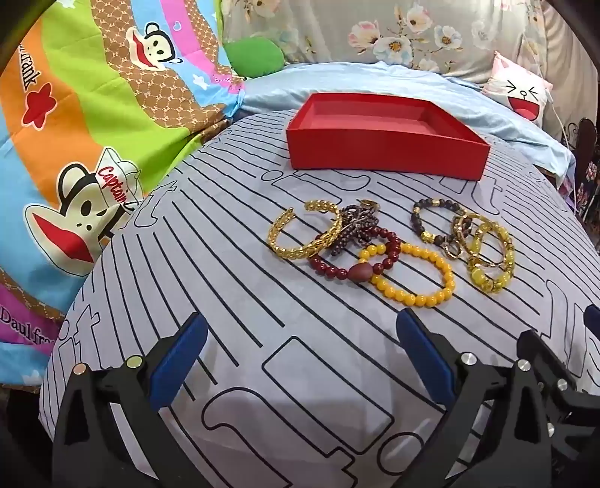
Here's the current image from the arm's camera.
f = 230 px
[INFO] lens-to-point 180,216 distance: 22cm.
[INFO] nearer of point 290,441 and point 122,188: Point 290,441.
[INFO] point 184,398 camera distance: 10cm.
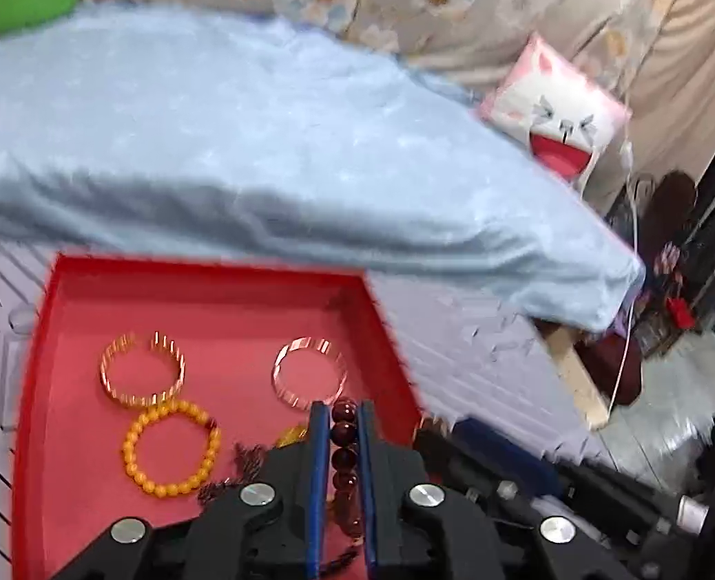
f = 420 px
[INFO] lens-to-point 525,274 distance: 60cm.
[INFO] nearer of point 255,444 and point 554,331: Point 255,444.
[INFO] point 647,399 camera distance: 194cm.
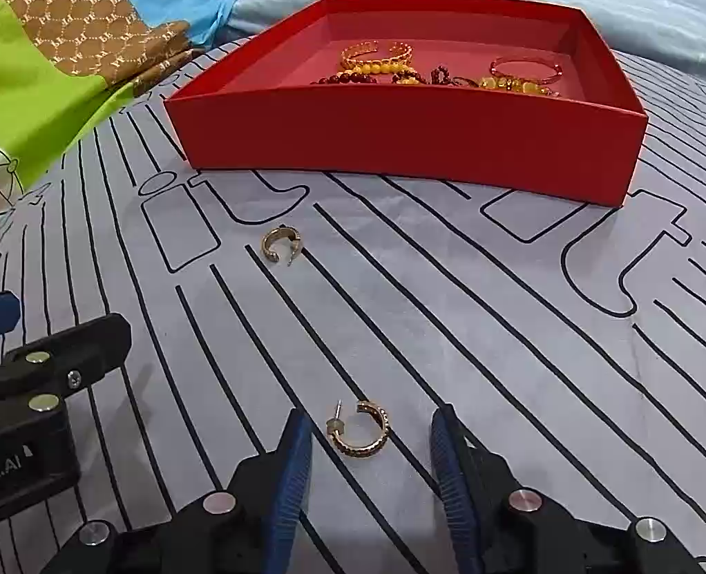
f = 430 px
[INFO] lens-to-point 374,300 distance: 16cm.
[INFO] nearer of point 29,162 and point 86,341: Point 86,341.
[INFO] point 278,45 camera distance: 30cm.
